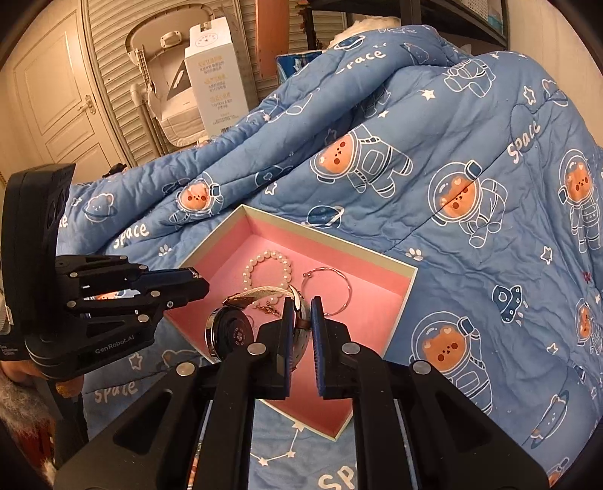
What depth does the camera see the point at (203, 280) at, in cm? Just the number.
Answer: 17.0
How far is the point at (437, 188) from me, looking through this camera, in cm? Just the number.
Answer: 21.5
How long would a straight line from the point at (166, 79) to the point at (300, 173) be, in cm? Just the number.
Answer: 122.0
Identify whichever of the point at (371, 140) and the point at (300, 173) lies farther from the camera.
Answer: point at (300, 173)
What's the z-distance of the point at (166, 79) from the camera, in cm? Just the number.
Answer: 85.2
What depth does the camera see the point at (423, 168) at, in cm? Just the number.
Answer: 21.4
Depth to the point at (450, 285), please. (in cm) Just the number.
Answer: 20.9
